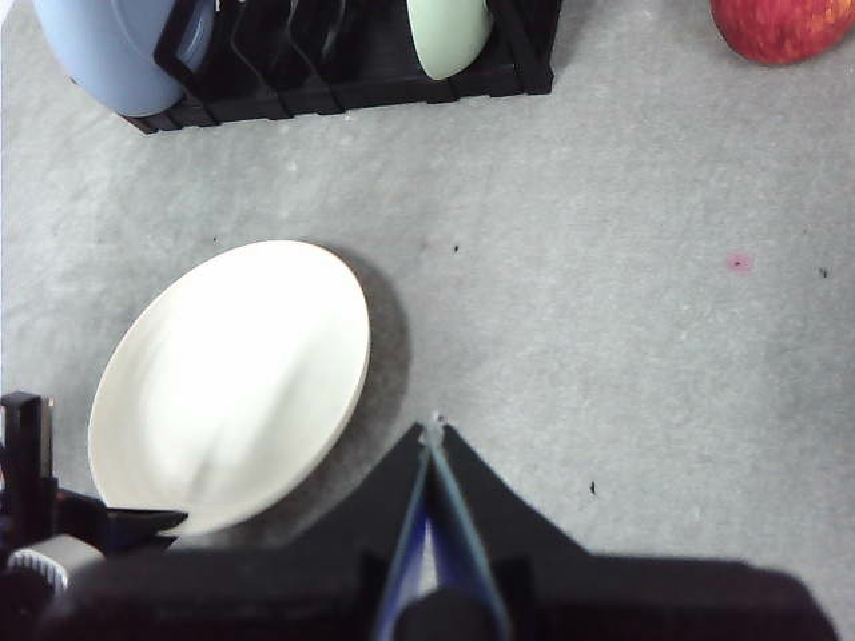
1. Quick question: up or down in the image to get the gripper away from the red apple?
A) down
B) up
A)
2. Suppose the gripper extends 0.12m forward. Do the fingertips end up short of the point level with the plate at (230, 387)?
A) No
B) Yes
B)
3. On the screen, to get to the plate at (230, 387), which vertical direction does the red apple need to take?
A) up
B) down
B)
